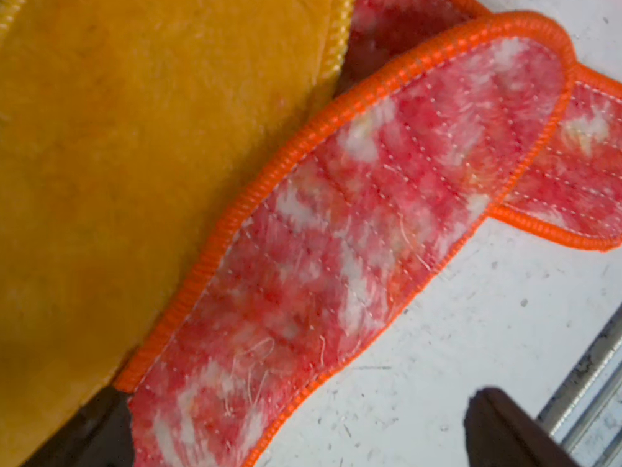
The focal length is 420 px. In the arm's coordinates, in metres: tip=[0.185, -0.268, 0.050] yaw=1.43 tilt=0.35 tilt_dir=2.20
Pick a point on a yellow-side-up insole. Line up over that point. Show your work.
Yellow-side-up insole: at (157, 48)
Going straight down, the gripper lands at: (281, 342)
Offset right in the image ≈ -0.029 m
Offset up in the image ≈ 0.075 m
Image right, in the arm's axes = (cos(yaw), sin(yaw)) = (cos(1.43), sin(1.43)) = (0.140, 0.990)
Image up, in the arm's axes = (-sin(yaw), cos(yaw)) = (-0.990, 0.140)
Move = offset right × image right + offset up × image up = -0.029 × (0.140, 0.990) + 0.075 × (-0.990, 0.140) = (-0.078, -0.018) m
Goal = tip + move = (0.185, -0.268) + (-0.078, -0.018) = (0.107, -0.286) m
Distance to move = √((-0.078)² + (-0.018)²) = 0.080 m
Lined up already (within 0.02 m)? 0.080 ≥ 0.02, so no
